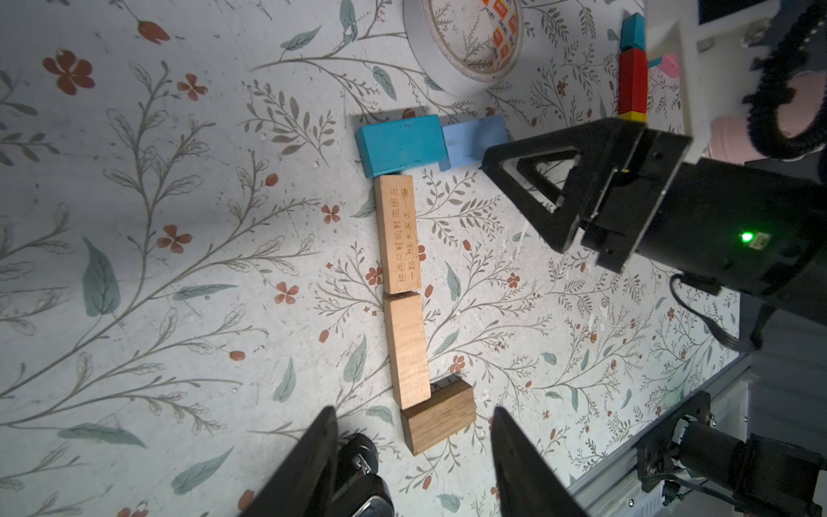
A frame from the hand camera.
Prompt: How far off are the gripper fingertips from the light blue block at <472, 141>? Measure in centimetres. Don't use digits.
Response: eighteen centimetres

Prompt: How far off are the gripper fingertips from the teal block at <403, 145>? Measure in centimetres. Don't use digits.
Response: fifteen centimetres

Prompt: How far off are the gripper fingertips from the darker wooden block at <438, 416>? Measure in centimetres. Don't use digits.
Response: fourteen centimetres

